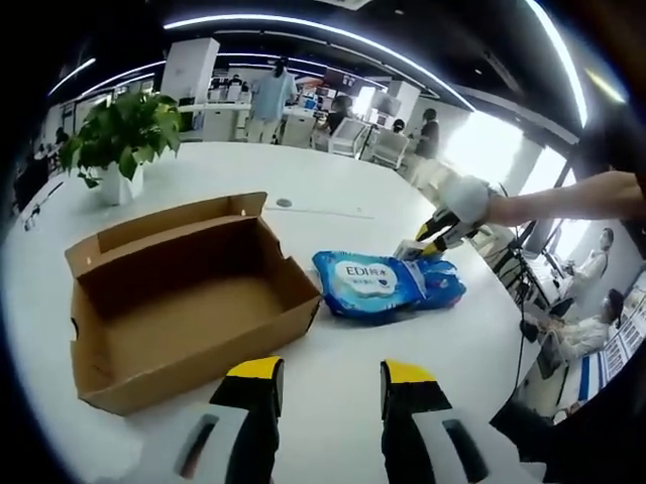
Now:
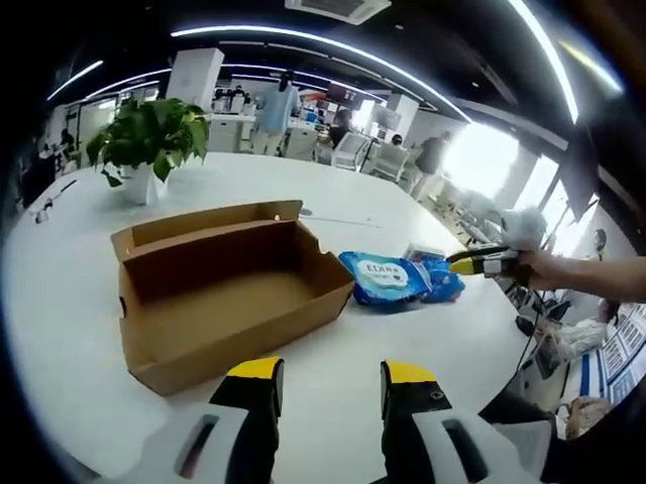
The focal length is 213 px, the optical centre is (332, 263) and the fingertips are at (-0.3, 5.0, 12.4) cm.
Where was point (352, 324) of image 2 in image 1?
[326, 339]
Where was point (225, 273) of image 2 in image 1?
[185, 281]
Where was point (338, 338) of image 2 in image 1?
[310, 355]
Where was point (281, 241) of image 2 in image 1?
[244, 241]
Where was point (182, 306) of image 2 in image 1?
[142, 320]
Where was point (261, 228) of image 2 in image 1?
[222, 227]
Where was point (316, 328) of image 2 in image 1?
[279, 346]
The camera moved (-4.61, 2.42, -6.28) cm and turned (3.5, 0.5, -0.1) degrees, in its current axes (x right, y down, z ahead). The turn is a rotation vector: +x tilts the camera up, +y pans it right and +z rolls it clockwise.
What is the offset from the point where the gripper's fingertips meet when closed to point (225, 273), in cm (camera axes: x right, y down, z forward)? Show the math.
In image 1: (185, 281)
Lens distortion: too large to triangulate
Depth by eye ≈ 32.0 cm
Right of the camera ≈ -17.7 cm
Down from the camera ≈ 1.7 cm
From the fingertips = (right, down, depth) - fingertips = (-17.7, 1.7, 32.0) - (-0.3, 5.0, 12.4) = (-17.4, -3.3, 19.6) cm
Would closing now pinch that exact spot? no
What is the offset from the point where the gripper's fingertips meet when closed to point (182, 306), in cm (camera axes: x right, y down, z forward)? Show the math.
In image 1: (142, 320)
Lens distortion: too large to triangulate
Depth by eye ≈ 25.4 cm
Right of the camera ≈ -22.3 cm
Down from the camera ≈ 6.3 cm
From the fingertips = (right, down, depth) - fingertips = (-22.3, 6.3, 25.4) - (-0.3, 5.0, 12.4) = (-22.0, 1.3, 13.0) cm
Would closing now pinch that exact spot? no
